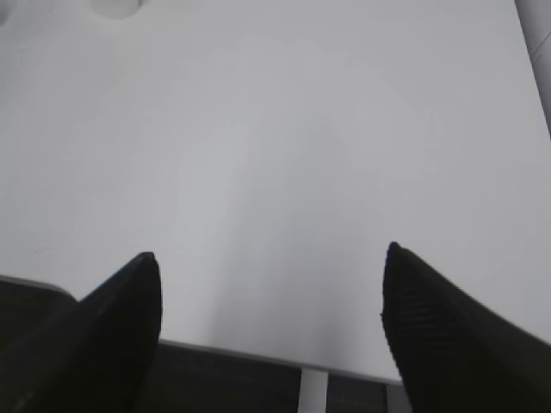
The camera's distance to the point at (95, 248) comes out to 13.5 inches.
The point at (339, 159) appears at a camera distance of 16.4 inches.
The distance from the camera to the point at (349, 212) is 15.3 inches.
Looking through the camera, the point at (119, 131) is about 15.8 inches away.
